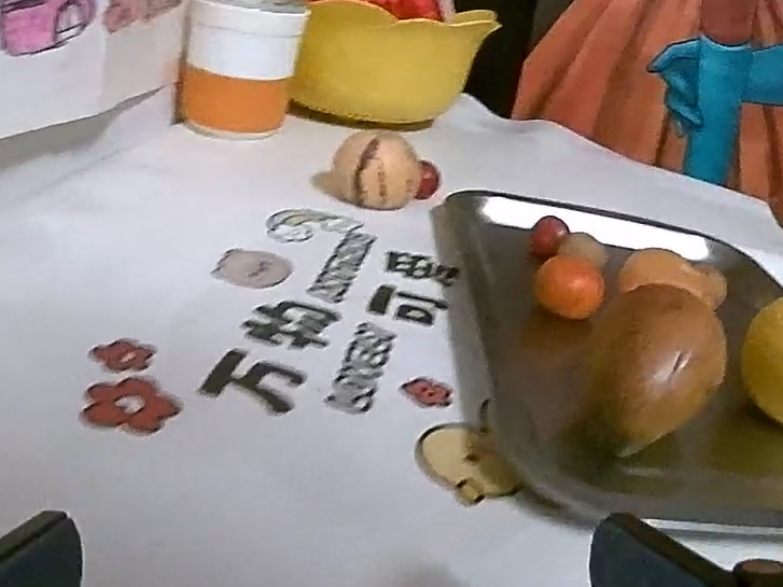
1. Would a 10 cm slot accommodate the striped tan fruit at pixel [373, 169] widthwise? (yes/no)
Yes.
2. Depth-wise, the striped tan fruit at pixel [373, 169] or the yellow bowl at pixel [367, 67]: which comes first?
striped tan fruit
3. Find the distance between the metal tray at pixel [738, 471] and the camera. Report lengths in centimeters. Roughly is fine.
27
